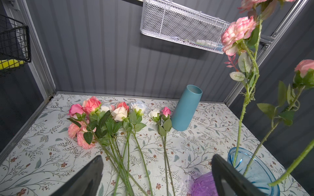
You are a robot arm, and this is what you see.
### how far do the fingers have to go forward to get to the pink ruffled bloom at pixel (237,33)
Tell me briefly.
Something like 18.9 centimeters.

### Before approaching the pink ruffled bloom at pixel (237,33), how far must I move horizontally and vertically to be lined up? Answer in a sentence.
Adjust 16.6 centimeters to the right and 9.7 centimeters up.

